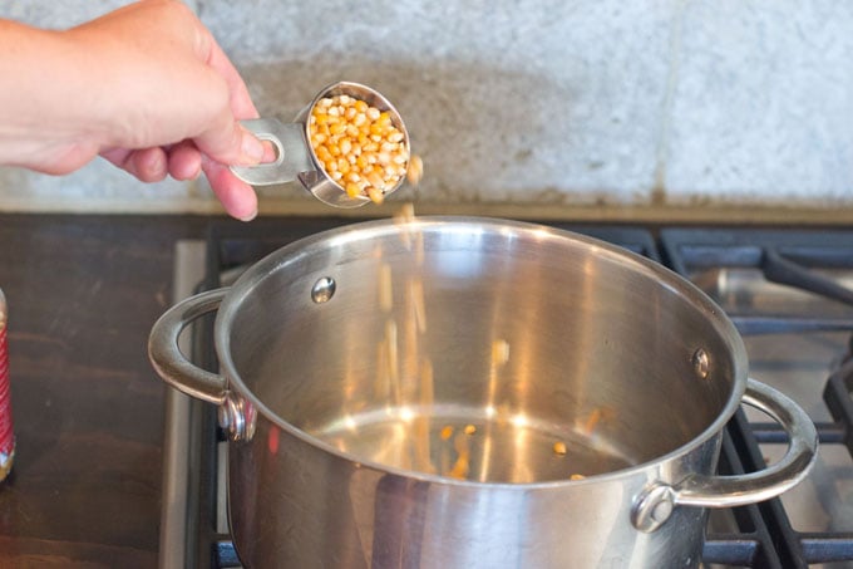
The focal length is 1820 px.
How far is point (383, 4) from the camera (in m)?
1.022
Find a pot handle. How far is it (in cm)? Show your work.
Position in the image: (741, 484)
Opposite edges: (636, 528), (813, 423)
Size in pixels = √((813 - 636)² + (528 - 423)²) = 206 px
Physical size ≈ 8.4 cm
Depth = focal length × physical size / size in pixels = 1820 × 8.4 / 206 = 74.2 cm
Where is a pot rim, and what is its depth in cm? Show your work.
Position in the image: (477, 224)
Opposite edges: (217, 314), (744, 359)
Size in pixels = √((744 - 217)² + (359 - 314)²) = 529 px
Physical size ≈ 24.8 cm
Depth = focal length × physical size / size in pixels = 1820 × 24.8 / 529 = 85.3 cm
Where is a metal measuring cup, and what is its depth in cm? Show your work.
Position in the image: (304, 152)
Opposite edges: (240, 178), (399, 113)
Size in pixels = √((399 - 240)² + (178 - 113)²) = 172 px
Physical size ≈ 8.3 cm
Depth = focal length × physical size / size in pixels = 1820 × 8.3 / 172 = 87.8 cm
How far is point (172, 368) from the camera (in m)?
0.786
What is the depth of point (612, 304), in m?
0.913
